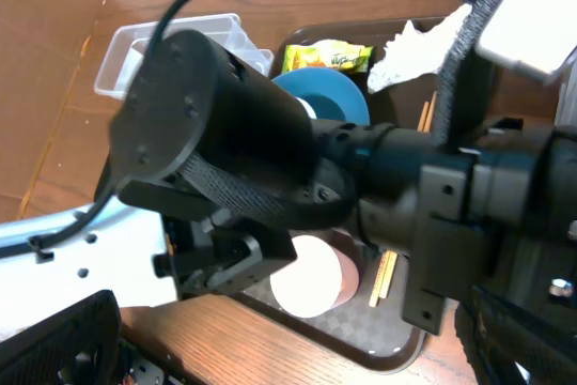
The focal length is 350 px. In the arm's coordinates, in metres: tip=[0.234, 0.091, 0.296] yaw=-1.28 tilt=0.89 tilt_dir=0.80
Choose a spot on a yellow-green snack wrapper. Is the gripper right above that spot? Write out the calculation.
Yellow-green snack wrapper: at (332, 54)
Where the gripper would land: (441, 309)
Gap right in the picture ~ -0.093 m
Gap up in the picture ~ 0.331 m
Picture right, in the arm's axes = (cos(yaw), sin(yaw)) = (cos(-1.28), sin(-1.28)) = (0.287, -0.958)
Picture up, in the arm's axes = (-sin(yaw), cos(yaw)) = (0.958, 0.287)
Move = gap right * picture right + gap up * picture up = -0.093 * (0.287, -0.958) + 0.331 * (0.958, 0.287) = (0.290, 0.184) m
Target = tip + move = (0.234, 0.091) + (0.290, 0.184) = (0.524, 0.275) m
Length of the move = sqrt(0.290**2 + 0.184**2) = 0.343 m
Lined up (within 0.02 m)? 0.343 >= 0.02, so no
